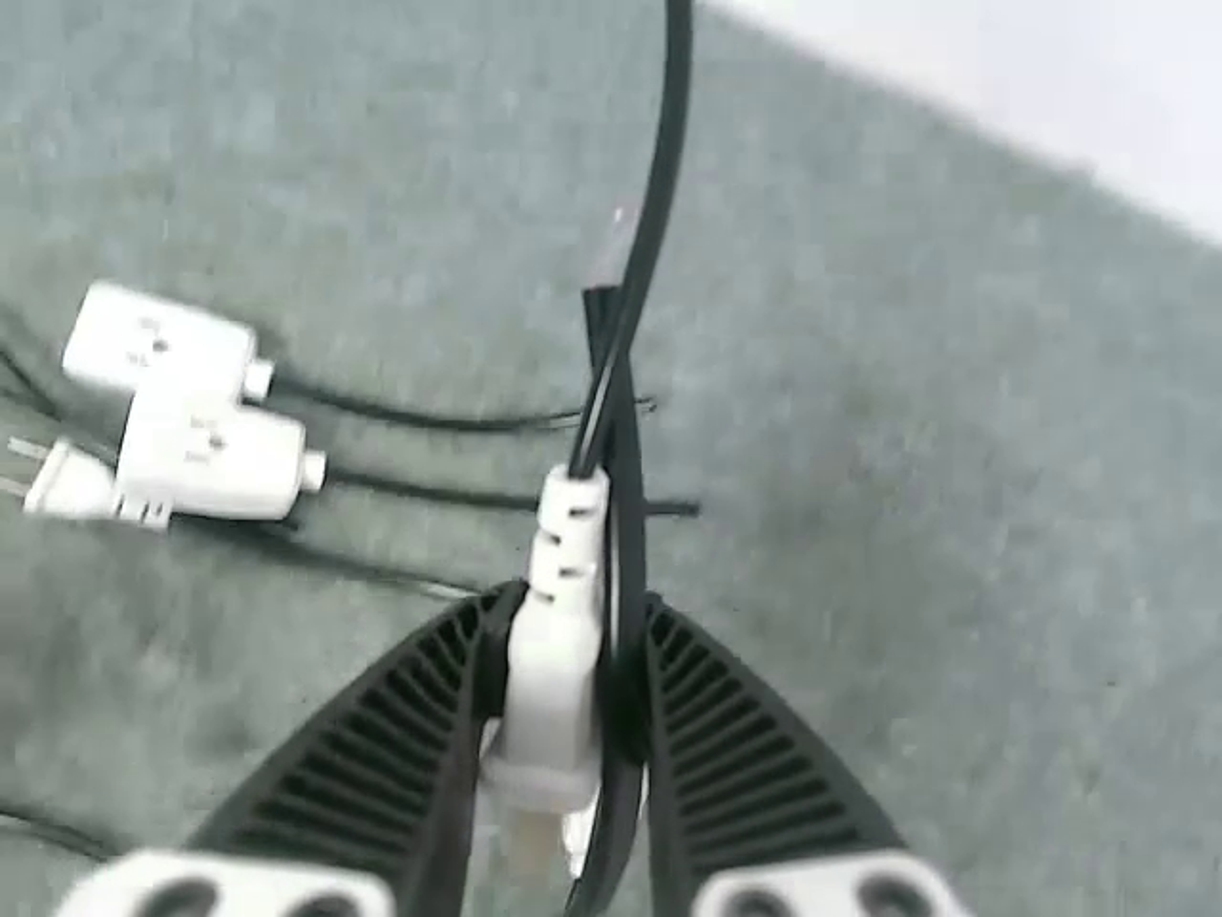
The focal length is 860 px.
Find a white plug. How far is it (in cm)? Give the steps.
Location: (134, 339)
Opposite edges: (161, 384), (185, 306)
Size in the image = sqrt((185 - 161)^2 + (384 - 306)^2) = 82 px
True size ≈ 2.6 cm
Depth = focal length * true size / size in the image = 860 * 2.6 / 82 = 27.3 cm
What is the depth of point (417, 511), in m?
0.287
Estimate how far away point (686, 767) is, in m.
0.093
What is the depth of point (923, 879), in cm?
7.4
